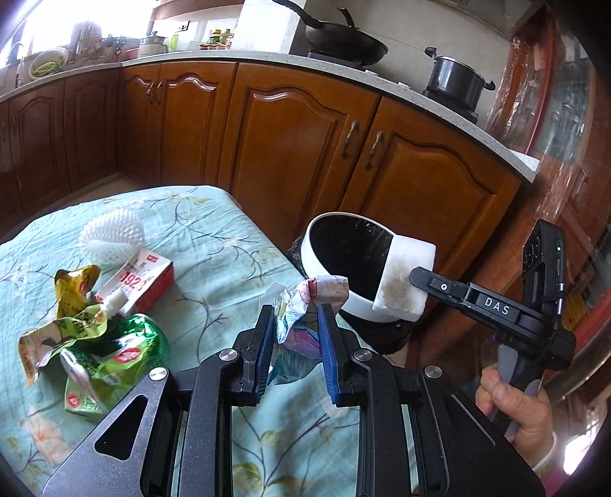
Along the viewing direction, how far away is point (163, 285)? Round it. 0.22 meters
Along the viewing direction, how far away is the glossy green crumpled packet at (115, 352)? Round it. 0.13 meters
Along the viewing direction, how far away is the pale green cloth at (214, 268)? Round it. 0.26 meters
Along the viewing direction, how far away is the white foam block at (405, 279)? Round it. 0.21 meters
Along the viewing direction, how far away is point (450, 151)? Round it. 0.45 meters
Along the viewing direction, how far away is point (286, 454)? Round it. 0.13 meters
